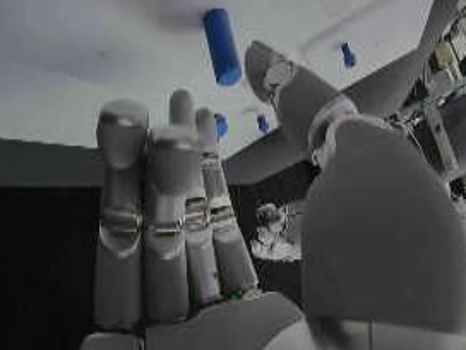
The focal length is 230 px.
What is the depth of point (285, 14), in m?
0.166
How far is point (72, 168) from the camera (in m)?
0.256
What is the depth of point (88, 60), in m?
0.119
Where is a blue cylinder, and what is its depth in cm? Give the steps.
Pixel: (216, 21)
Edge pixels: (212, 9), (231, 84)
Span in pixels = √((231 - 212)² + (84 - 9)²) = 77 px
Real span ≈ 4.1 cm
Depth = focal length × real span / span in pixels = 230 × 4.1 / 77 = 12.2 cm
